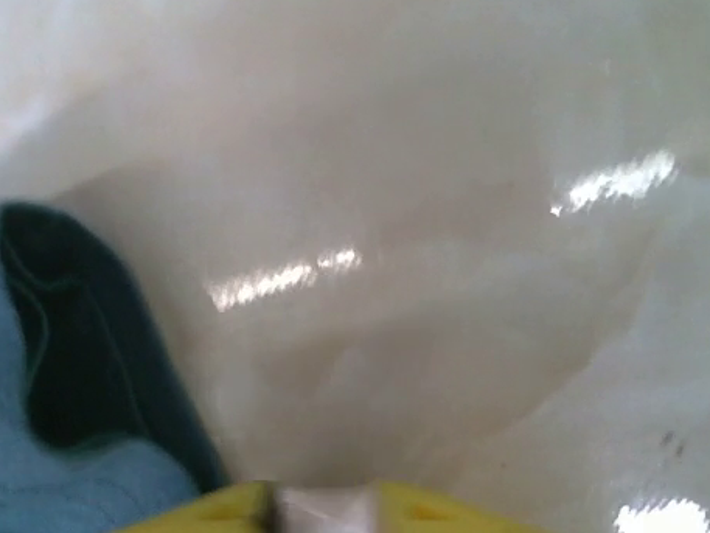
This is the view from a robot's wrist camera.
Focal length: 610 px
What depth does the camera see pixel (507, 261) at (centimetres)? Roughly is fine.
roughly 9 cm
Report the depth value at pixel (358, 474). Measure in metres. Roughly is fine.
roughly 0.10 m
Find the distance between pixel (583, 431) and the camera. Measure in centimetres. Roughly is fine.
roughly 9 cm
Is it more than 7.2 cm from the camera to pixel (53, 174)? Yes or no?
yes
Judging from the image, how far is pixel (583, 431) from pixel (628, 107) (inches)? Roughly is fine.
roughly 2 in
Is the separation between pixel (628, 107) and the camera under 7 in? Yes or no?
yes
